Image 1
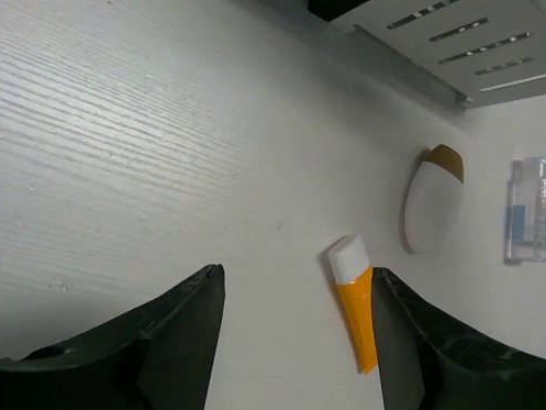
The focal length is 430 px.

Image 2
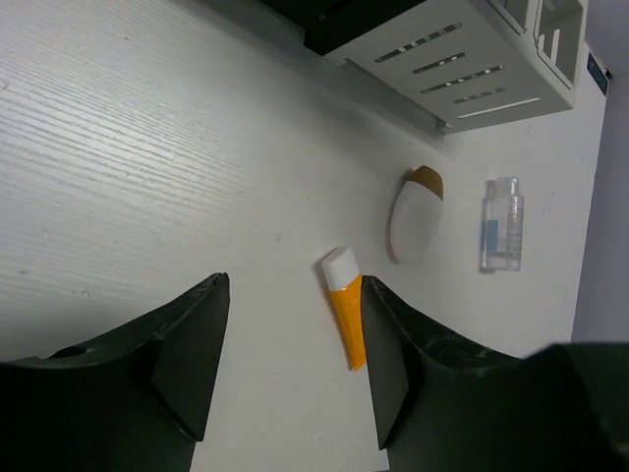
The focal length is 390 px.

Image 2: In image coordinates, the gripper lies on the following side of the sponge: left.
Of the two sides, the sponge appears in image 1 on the right.
